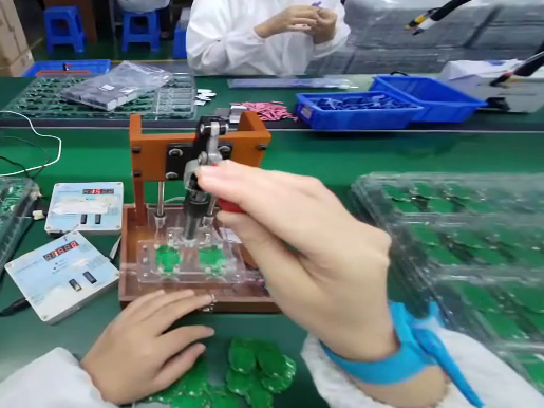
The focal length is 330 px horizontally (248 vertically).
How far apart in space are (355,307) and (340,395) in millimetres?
93

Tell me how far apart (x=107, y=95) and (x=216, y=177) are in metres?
0.745

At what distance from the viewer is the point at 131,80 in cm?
84.9

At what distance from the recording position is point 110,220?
462 mm

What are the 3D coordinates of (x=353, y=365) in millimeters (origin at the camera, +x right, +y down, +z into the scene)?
(37, 114, 227)

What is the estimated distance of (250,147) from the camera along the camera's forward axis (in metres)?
0.312

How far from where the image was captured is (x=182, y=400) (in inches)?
13.91

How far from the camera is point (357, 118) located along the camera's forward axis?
80.8 cm

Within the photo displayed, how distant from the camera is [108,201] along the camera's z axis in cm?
47.9

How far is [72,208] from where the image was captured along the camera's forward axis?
1.485ft

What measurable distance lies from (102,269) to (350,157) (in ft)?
2.805

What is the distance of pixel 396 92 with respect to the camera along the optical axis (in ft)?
3.091

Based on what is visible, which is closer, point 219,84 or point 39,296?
point 39,296

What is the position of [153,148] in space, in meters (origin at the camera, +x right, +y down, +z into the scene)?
(-0.097, -0.064, 0.280)

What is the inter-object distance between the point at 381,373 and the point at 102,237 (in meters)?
0.403

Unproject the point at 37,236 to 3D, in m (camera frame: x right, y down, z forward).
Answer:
(-0.347, 0.079, 0.442)

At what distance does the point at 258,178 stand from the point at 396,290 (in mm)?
454

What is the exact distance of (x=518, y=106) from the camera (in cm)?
102.2

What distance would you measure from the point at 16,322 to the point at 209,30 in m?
1.033
